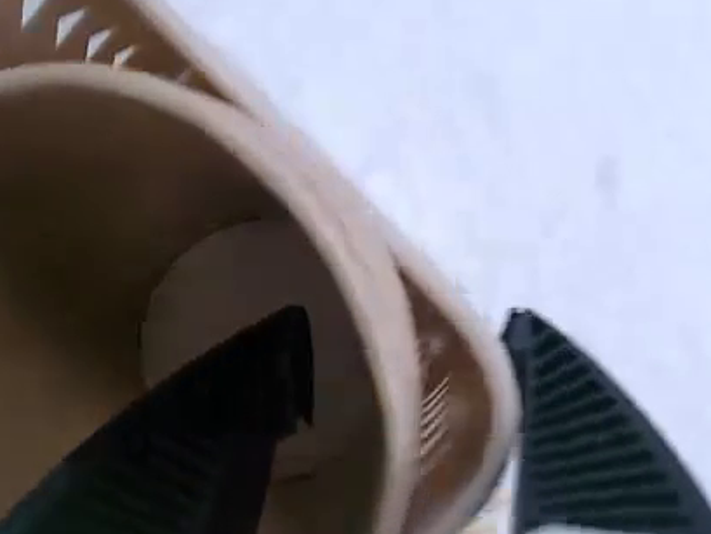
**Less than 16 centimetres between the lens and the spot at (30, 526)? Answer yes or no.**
yes

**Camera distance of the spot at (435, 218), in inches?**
approximately 10.0 inches

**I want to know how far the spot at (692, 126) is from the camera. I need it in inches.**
approximately 9.4 inches

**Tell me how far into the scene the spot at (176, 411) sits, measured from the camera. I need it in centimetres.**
approximately 10.6 centimetres

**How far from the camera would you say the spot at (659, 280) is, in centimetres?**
approximately 23.9 centimetres

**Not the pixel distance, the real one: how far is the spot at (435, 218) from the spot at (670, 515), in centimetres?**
approximately 17.3 centimetres

